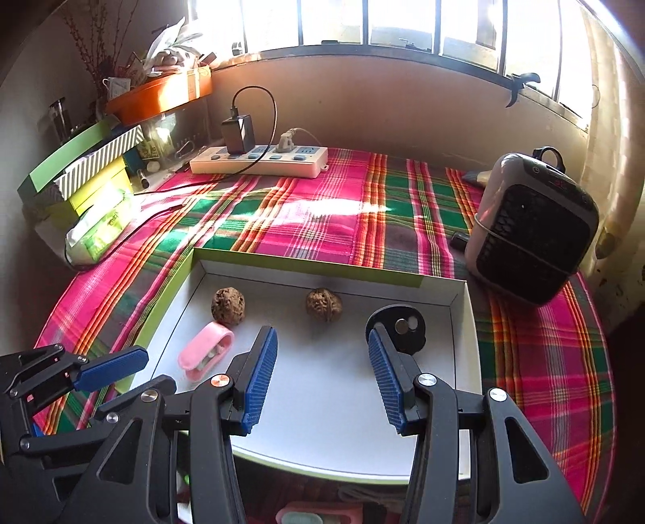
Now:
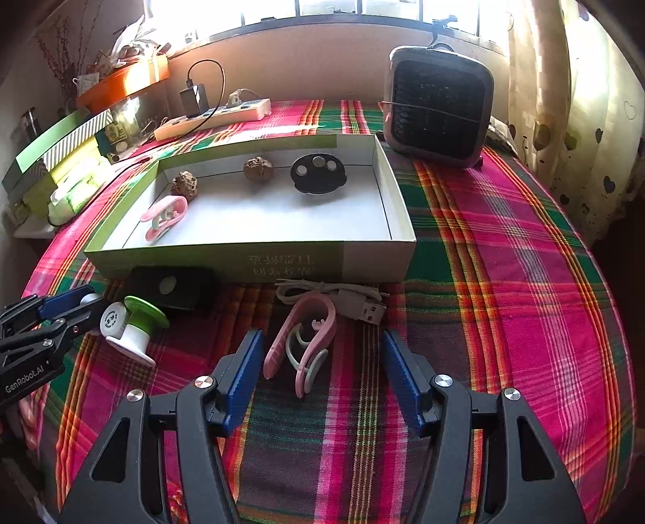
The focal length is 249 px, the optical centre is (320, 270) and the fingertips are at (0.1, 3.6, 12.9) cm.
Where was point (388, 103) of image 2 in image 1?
[484, 229]
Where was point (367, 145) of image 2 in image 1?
[453, 289]
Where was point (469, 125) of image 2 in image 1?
[558, 274]
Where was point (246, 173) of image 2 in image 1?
[307, 308]
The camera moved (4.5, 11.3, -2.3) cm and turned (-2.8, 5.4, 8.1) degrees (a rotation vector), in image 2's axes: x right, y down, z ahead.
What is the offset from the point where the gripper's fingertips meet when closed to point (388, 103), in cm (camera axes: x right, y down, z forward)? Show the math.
Match in image 1: (484, 229)
Lens distortion: too large to triangulate
Depth ≈ 21.2 cm
Right of the camera ≈ 7.1 cm
Down from the camera ≈ -17.6 cm
From the fingertips = (right, down, depth) − fingertips = (7.1, -17.6, 21.2) − (0.1, 3.6, 12.9) = (7.0, -21.2, 8.3) cm
If I closed now, would that point be between the fingertips? no
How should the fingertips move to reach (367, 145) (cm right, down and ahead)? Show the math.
Match in image 1: (453, 289)
Lens distortion: too large to triangulate
Depth ≈ 21.4 cm
Right of the camera ≈ 4.5 cm
Down from the camera ≈ -12.0 cm
From the fingertips = (right, down, depth) − fingertips = (4.5, -12.0, 21.4) − (0.1, 3.6, 12.9) = (4.4, -15.6, 8.5) cm
If I closed now, would that point be between the fingertips? no
